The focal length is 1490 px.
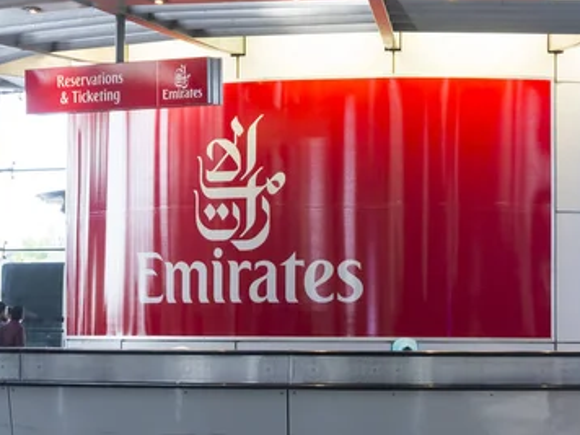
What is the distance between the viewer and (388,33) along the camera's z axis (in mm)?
13022

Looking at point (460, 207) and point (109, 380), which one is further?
point (460, 207)

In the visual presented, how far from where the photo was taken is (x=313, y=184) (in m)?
13.7

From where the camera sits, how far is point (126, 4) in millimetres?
12027

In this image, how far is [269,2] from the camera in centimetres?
1223

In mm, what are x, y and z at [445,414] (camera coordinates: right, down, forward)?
(1013, 1286, 9777)

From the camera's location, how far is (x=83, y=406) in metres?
10.1

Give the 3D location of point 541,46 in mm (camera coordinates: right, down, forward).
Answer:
(2338, -1591, 14006)

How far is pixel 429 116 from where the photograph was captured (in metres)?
13.7

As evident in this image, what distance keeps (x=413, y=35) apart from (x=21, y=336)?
522 cm

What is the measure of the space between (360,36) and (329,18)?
36.7 inches

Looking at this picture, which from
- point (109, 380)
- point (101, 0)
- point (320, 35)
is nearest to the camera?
point (109, 380)

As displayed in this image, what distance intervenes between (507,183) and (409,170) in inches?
35.4

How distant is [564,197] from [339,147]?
2.12m

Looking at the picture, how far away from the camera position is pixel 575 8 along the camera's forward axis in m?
12.5

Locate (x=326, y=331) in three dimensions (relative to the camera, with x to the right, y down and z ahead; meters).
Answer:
(0.33, 1.03, 13.54)

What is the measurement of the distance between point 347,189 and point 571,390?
427 cm

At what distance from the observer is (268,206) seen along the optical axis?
13696mm

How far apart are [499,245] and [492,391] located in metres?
3.96

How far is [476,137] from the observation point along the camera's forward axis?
44.8 feet

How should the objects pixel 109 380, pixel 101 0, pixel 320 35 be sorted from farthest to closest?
pixel 320 35 → pixel 101 0 → pixel 109 380

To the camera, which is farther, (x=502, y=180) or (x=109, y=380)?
(x=502, y=180)
